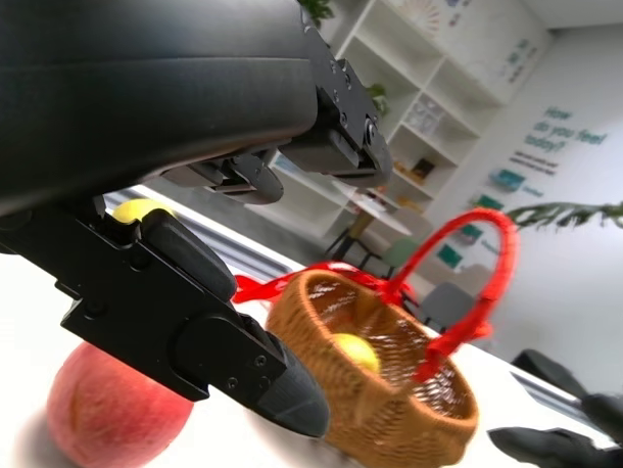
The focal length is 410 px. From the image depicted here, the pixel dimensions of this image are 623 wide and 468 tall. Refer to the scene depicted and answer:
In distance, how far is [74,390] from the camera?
0.179 meters

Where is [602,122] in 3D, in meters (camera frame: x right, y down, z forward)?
(2.020, -0.779, 2.775)

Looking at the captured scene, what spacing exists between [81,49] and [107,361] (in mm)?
165

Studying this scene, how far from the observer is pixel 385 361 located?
1.324 feet

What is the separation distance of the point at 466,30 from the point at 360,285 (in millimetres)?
3686

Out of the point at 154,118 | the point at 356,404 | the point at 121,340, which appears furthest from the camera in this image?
the point at 356,404

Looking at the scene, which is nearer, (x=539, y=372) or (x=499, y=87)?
(x=539, y=372)

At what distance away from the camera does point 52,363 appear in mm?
241

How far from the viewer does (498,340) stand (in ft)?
9.187

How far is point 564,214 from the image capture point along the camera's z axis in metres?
2.039

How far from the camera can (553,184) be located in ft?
9.592

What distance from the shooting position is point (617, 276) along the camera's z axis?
7.571 feet

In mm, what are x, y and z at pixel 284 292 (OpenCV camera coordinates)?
(-22, 47, 328)

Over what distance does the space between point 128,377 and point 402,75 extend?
12.221 ft

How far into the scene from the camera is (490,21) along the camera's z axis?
3380 millimetres

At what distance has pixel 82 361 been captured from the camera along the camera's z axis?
0.187m

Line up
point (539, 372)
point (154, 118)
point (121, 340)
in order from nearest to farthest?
point (154, 118)
point (121, 340)
point (539, 372)

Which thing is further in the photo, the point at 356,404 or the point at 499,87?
the point at 499,87

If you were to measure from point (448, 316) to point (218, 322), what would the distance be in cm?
288.1

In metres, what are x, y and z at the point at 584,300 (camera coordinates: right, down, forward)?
(1.650, 0.405, 2.411)

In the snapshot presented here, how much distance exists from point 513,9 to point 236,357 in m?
4.157

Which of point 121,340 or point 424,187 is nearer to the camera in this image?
point 121,340

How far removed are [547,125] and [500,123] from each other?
0.514 m
